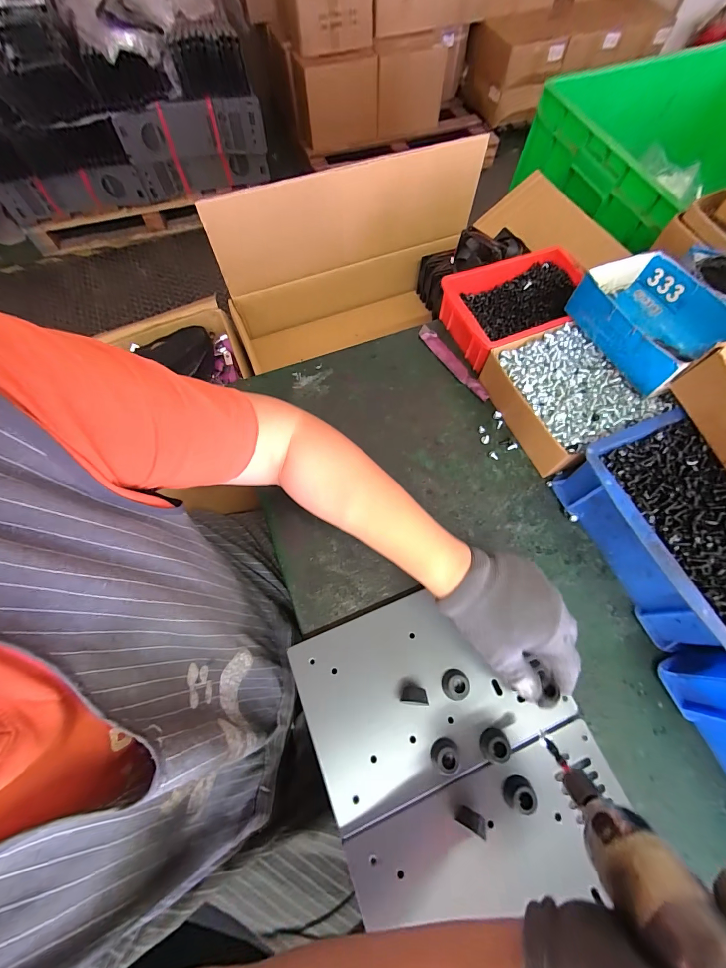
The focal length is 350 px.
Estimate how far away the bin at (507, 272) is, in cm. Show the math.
Opposite edges: (447, 332), (573, 258)
Physical size ≈ 20.4 cm
Size in pixels = sqrt((573 - 447)^2 + (332 - 258)^2) = 146 px
Depth = focal length * physical size / size in pixels = 350 * 20.4 / 146 = 48.9 cm
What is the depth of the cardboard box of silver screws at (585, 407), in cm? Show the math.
Opposite edges: (538, 471), (668, 397)
Physical size ≈ 18.1 cm
Size in pixels = sqrt((668 - 538)^2 + (471 - 397)^2) = 150 px
Depth = focal length * physical size / size in pixels = 350 * 18.1 / 150 = 42.2 cm
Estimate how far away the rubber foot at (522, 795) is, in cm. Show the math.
Opposite edges: (520, 775), (520, 813)
Physical size ≈ 3.1 cm
Size in pixels = 813 - 775 = 38 px
Depth = focal length * physical size / size in pixels = 350 * 3.1 / 38 = 28.6 cm
